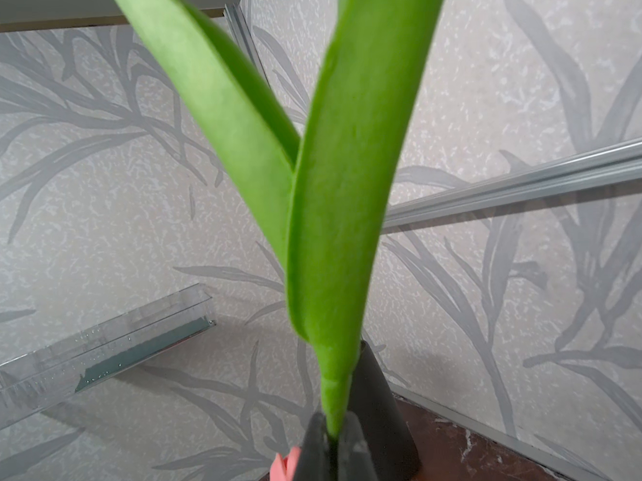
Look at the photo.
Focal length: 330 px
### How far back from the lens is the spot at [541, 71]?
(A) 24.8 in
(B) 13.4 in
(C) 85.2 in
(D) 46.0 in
B

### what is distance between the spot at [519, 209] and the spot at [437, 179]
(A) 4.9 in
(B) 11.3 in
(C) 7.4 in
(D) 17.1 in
A

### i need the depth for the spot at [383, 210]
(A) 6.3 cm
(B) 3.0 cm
A

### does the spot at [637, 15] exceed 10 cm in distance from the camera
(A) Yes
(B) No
A

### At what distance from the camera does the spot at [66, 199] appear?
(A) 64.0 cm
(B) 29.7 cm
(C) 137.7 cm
A

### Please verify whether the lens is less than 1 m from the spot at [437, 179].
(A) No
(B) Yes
B

